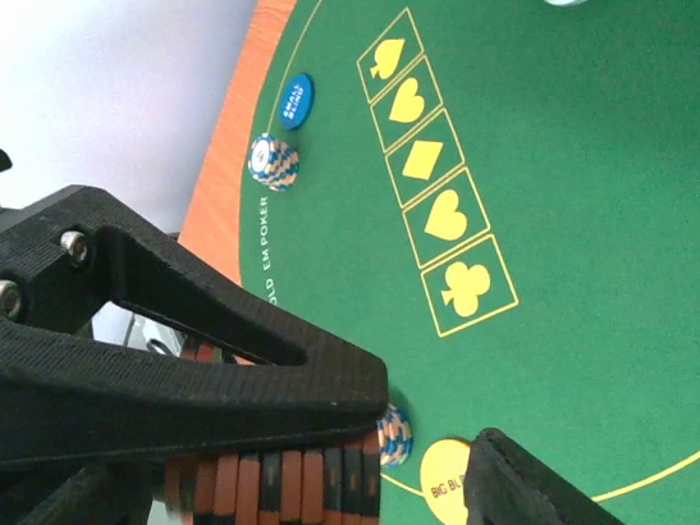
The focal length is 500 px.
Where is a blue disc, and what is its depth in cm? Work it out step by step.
Location: (298, 95)
Edges: (293, 128), (300, 74)
Span in pixels = √((300 - 293)² + (128 - 74)²) = 54 px
Real span ≈ 4.7 cm
Depth = focal length × real span / span in pixels = 500 × 4.7 / 54 = 43.5 cm
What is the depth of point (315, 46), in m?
0.437
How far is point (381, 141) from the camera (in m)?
0.359
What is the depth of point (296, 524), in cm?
7.9
